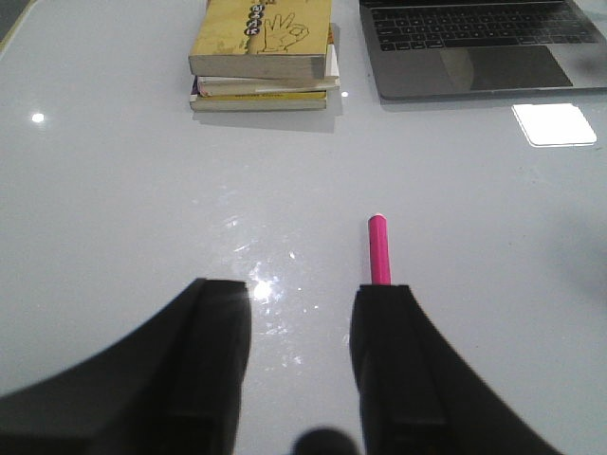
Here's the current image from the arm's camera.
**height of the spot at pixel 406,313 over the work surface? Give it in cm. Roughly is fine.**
24 cm

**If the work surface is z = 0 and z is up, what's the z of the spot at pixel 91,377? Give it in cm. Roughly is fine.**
26 cm

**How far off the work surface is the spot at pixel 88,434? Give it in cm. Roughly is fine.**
27 cm

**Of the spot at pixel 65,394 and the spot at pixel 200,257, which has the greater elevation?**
the spot at pixel 65,394

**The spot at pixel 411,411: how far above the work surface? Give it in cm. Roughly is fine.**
26 cm

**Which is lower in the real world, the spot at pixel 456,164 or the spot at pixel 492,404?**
the spot at pixel 456,164

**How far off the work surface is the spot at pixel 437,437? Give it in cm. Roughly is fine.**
26 cm

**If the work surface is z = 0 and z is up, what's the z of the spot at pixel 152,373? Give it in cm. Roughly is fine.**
26 cm

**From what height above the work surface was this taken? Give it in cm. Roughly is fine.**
34 cm

